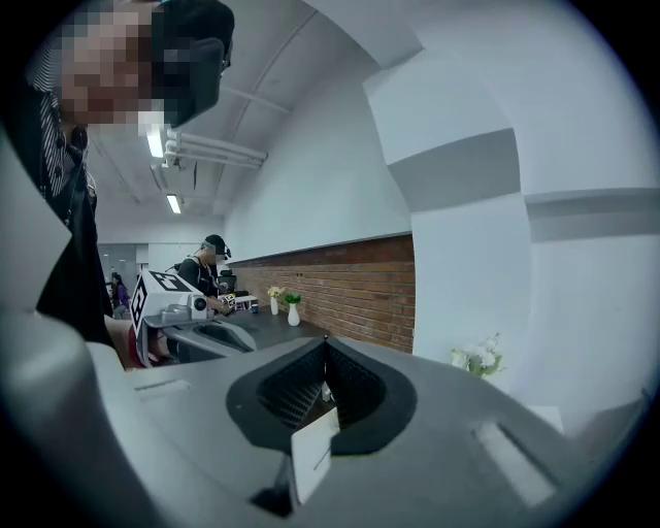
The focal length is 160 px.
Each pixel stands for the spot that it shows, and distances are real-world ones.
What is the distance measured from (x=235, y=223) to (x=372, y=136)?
290.9 centimetres

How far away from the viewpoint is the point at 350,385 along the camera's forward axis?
75 mm

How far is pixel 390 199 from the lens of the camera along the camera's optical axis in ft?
1.98

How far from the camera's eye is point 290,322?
1.23 metres

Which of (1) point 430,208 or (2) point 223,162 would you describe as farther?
(2) point 223,162

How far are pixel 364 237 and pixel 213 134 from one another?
7.812ft

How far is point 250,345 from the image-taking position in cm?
14.1

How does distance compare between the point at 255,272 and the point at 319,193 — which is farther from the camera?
the point at 255,272

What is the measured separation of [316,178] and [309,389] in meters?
1.06

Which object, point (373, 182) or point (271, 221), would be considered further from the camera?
point (271, 221)

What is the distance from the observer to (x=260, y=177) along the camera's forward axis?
171.7cm

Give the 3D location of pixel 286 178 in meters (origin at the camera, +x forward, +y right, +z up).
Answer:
(1.240, -0.364, 0.702)

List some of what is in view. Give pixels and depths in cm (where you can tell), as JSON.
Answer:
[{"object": "brick wall", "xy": [361, 294], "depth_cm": 89.7}, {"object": "white tag", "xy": [315, 455]}]

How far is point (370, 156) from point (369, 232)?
37.1cm

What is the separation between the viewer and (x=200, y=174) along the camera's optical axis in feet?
7.17

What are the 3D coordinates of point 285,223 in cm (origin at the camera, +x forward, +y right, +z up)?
(126.7, -36.2, 30.8)

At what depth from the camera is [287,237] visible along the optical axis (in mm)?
1248

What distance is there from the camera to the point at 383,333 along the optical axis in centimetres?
79.6
